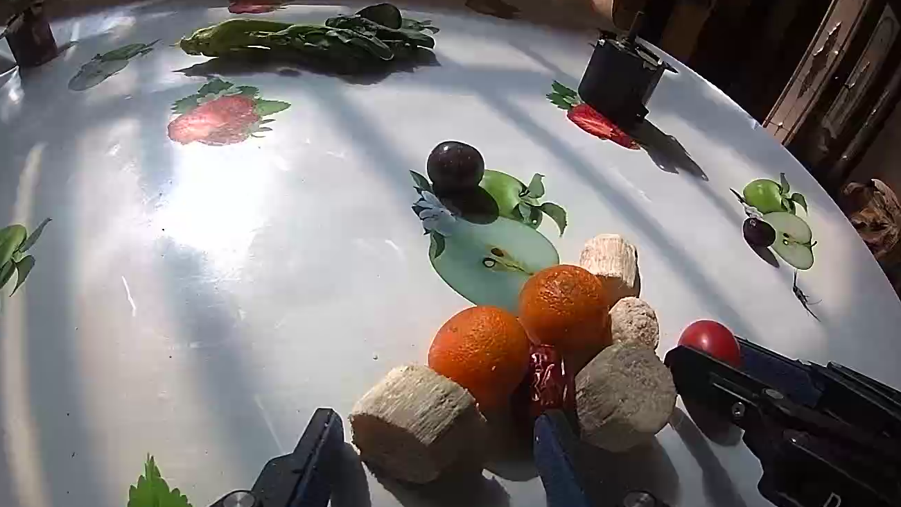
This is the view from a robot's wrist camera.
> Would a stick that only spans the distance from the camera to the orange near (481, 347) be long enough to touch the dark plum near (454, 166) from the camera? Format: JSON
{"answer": "no"}
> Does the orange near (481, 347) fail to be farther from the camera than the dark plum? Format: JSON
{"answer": "yes"}
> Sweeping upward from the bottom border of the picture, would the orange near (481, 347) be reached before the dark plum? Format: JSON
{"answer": "yes"}
